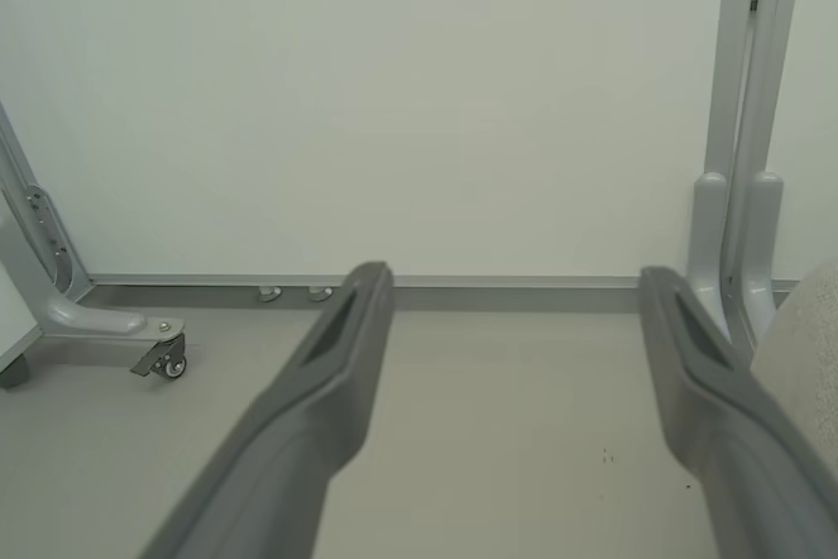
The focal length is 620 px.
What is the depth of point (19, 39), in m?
0.78
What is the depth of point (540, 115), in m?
0.76
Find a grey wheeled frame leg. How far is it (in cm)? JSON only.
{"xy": [72, 323], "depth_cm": 84.3}
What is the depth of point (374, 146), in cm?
80.6
